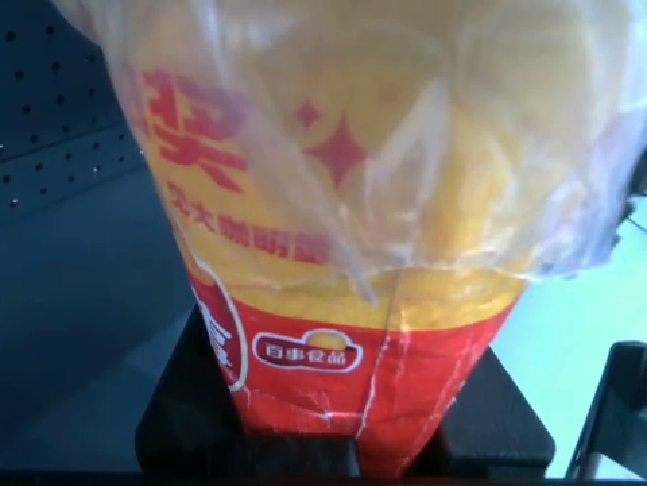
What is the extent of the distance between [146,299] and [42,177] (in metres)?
0.126

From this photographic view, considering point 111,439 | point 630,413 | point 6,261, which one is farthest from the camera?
point 630,413

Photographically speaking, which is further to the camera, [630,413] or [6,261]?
[630,413]

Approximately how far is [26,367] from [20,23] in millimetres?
210

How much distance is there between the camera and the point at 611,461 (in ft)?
1.534

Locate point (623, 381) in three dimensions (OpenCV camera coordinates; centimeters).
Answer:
(35.4, 16.4, 55.3)

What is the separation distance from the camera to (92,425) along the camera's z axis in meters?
0.248

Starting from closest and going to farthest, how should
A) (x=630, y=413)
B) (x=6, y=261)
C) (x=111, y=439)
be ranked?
(x=111, y=439) → (x=6, y=261) → (x=630, y=413)

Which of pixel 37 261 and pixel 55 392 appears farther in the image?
pixel 37 261

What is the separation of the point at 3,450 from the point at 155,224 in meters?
0.198

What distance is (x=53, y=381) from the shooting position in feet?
0.841

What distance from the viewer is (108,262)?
0.329 meters

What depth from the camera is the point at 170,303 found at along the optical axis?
1.062 feet

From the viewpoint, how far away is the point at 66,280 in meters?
0.307

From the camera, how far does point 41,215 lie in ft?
1.101

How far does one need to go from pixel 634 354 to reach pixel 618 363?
2.8cm

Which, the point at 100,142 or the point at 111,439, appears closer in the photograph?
the point at 111,439

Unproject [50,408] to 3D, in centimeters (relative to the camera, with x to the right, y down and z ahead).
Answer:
(-16.2, 9.8, 24.6)

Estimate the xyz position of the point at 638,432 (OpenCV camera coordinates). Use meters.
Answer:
(0.336, 0.204, 0.502)

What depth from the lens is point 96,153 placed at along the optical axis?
13.99 inches

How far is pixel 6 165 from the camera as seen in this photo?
0.292 metres

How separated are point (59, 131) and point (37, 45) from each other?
0.219 ft
